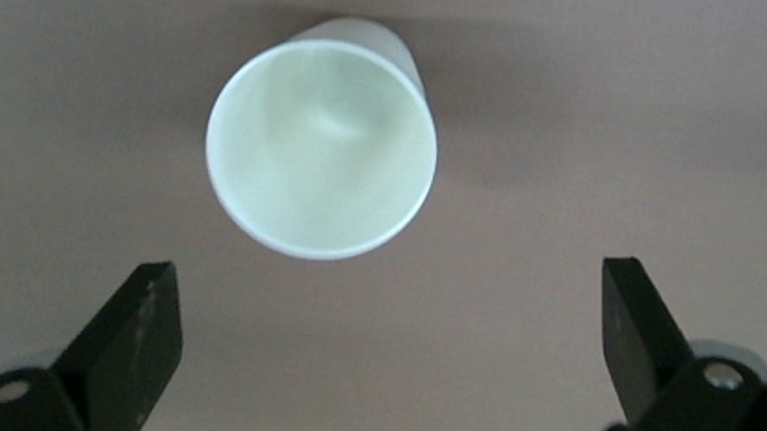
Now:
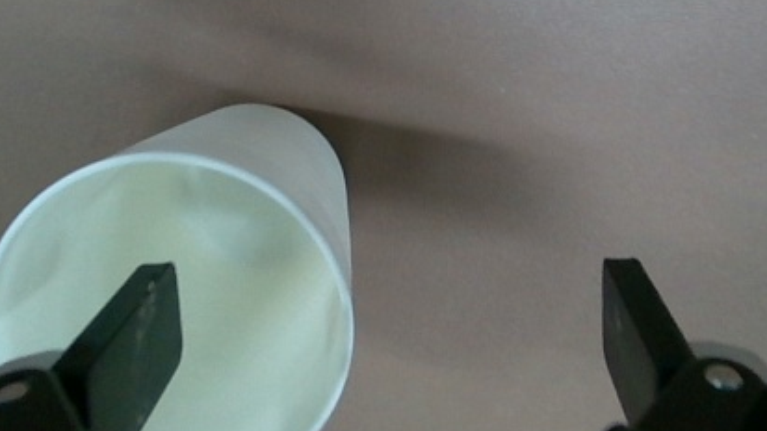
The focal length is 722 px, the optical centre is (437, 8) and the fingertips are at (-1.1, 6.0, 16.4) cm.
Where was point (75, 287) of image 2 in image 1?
[258, 169]
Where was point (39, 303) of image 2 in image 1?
[247, 183]
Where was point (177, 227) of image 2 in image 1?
[304, 114]
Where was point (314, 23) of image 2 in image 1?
out of view
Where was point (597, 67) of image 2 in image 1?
out of view
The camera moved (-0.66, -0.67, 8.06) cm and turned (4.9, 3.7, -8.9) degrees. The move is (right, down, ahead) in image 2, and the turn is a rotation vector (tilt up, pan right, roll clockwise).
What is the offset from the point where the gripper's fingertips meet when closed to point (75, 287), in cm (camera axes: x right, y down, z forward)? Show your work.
In image 1: (258, 169)
Lens distortion: small
Corrected for the turn = (258, 169) rotated by (-4.9, -3.7, 8.9) degrees = (174, 204)
Shift in x = 174 - 75 = 99 px
Pixels from centre = 174 - 437 = -263 px
Depth = (focal length · move right - pixels from centre · move ahead) / shift = (722 · (-0.66) - (-263) · 8.06) / 99 = (-476.52 - (-2119.78)) / 99 = 1643.26 / 99 = 16.6 cm
Right of the camera = (x - centre x) · depth / focal length = (75 - 437) · 16.6 / 722 = -8.3 cm
Down from the camera = (y - centre y) · depth / focal length = (287 - 8) · 16.6 / 722 = 6.4 cm
From the fingertips = (right, down, depth) - fingertips = (-8.3, 6.4, 16.6) - (-1.1, 6.0, 16.4) = (-7.2, 0.4, 0.2) cm
Would closing now pinch that exact spot? no
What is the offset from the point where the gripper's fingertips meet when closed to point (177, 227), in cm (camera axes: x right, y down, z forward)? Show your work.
In image 1: (304, 114)
Lens distortion: small
Corrected for the turn = (304, 114) rotated by (-4.9, -3.7, 8.9) degrees = (233, 154)
Shift in y = 154 - 227 = -73 px
Pixels from centre = 154 - 8 = 146 px
Depth = (focal length · move down - pixels from centre · move ahead) / shift = (722 · (-0.67) - 146 · 8.06) / (-73) = (-483.74 - 1176.76) / (-73) = -1660.5 / (-73) = 22.7 cm
Right of the camera = (x - centre x) · depth / focal length = (177 - 437) · 22.7 / 722 = -8.2 cm
Down from the camera = (y - centre y) · depth / focal length = (227 - 8) · 22.7 / 722 = 6.9 cm
From the fingertips = (right, down, depth) - fingertips = (-8.2, 6.9, 22.7) - (-1.1, 6.0, 16.4) = (-7.1, 0.9, 6.3) cm
Would closing now pinch that exact spot? no
